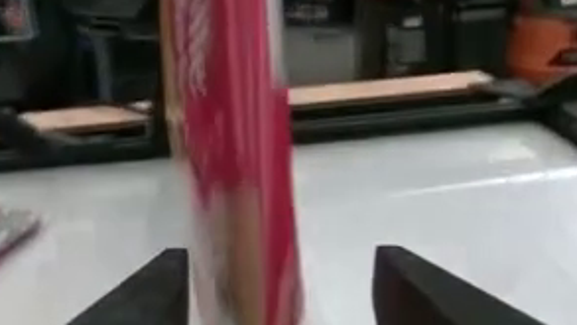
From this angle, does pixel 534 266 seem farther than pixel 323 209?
No

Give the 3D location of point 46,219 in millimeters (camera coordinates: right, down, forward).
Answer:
(-197, 47, 500)

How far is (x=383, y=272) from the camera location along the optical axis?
0.103 meters

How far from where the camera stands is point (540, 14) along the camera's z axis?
2844 mm

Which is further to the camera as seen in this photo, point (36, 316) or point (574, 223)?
point (574, 223)

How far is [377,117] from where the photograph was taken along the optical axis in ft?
2.146

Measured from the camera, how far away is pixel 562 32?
2814 mm

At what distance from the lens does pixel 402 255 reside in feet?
0.340

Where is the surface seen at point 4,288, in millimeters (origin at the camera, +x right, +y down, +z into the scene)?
(-192, 85, 412)

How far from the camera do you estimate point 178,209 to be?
20.11 inches

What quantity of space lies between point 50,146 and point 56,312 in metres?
0.239

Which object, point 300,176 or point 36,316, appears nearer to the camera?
point 36,316

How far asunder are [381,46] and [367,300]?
2.597 m

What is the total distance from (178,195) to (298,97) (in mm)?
234

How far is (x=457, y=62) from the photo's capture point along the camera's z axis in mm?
2864

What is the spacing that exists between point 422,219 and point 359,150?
5.24 inches

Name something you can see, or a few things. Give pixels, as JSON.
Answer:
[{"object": "bag", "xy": [233, 83]}]

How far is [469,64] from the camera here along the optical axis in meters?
2.886
